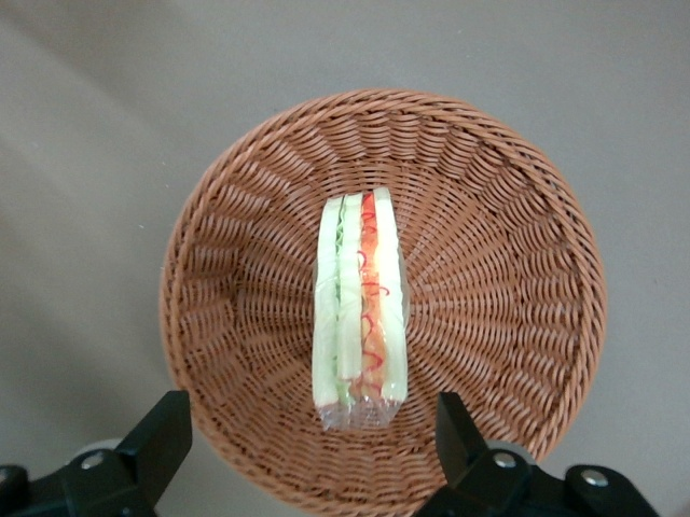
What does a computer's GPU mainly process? Graphics and images
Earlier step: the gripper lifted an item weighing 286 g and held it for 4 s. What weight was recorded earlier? The recorded weight was 286 g.
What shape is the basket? The basket is round.
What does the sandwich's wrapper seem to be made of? It seems to be made of clear plastic.
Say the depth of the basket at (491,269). Around 31.0 cm.
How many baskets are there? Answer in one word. One
